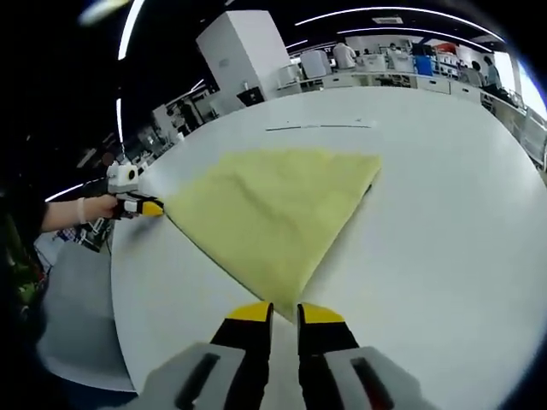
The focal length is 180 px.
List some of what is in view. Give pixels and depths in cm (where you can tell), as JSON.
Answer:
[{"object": "white pillar", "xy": [244, 55]}, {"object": "garment", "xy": [273, 209], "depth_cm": 19.0}]

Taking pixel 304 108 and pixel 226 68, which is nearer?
pixel 304 108

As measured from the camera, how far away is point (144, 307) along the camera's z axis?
0.164 m

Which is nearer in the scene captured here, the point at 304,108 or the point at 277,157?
the point at 277,157

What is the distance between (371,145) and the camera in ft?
0.785

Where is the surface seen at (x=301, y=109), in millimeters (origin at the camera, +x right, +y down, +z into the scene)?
(64, -366, 529)

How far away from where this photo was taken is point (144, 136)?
152.18 inches

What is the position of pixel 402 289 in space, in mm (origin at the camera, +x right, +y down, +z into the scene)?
(86, 51, 100)

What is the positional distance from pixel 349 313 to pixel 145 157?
611.0cm

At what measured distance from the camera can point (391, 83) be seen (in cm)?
250.8

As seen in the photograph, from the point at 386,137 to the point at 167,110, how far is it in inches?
246.30

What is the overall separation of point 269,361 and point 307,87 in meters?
2.878

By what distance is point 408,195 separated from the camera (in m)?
0.154

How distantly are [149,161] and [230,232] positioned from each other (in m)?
5.927

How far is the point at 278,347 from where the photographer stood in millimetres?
103

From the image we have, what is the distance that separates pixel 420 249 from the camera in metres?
0.113

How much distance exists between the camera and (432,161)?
0.171m

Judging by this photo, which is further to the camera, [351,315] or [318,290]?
[318,290]
